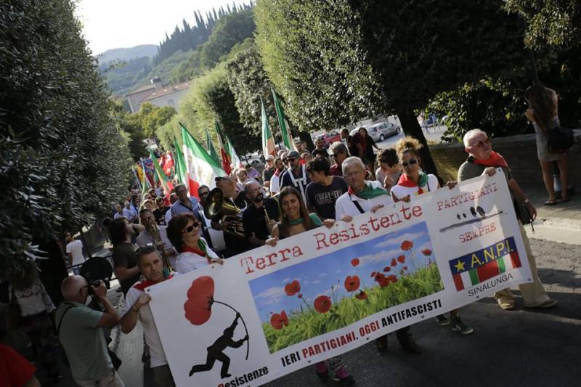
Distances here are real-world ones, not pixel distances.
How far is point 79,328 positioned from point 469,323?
3609mm

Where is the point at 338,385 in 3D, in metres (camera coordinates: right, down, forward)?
(0.42, 1.68, 5.48)

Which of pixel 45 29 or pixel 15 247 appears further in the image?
pixel 45 29

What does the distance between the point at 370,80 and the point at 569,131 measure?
4.31 metres

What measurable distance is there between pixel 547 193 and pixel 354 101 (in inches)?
178

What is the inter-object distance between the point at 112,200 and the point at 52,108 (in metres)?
7.69

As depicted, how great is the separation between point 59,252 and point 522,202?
8295mm

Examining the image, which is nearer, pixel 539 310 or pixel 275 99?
pixel 539 310

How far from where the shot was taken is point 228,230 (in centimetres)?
776

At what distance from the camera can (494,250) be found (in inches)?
223

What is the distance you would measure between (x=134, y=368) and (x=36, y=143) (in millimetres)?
3326

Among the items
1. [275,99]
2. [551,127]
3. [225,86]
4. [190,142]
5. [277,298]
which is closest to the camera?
[277,298]

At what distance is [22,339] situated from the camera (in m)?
9.62

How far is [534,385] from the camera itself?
4555mm

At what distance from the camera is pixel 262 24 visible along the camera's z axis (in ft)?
68.1

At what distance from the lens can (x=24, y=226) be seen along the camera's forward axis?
5484mm

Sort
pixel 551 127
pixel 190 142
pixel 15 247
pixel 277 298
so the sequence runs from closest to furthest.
pixel 15 247 < pixel 277 298 < pixel 551 127 < pixel 190 142

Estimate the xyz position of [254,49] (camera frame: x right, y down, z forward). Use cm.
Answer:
(-233, -938, 4069)

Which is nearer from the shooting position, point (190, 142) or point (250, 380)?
point (250, 380)

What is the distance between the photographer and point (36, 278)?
827 centimetres

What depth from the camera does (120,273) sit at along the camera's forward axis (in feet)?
24.4

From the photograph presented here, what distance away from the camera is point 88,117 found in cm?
1694

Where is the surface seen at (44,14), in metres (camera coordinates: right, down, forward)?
(-5.20, -3.78, 13.25)
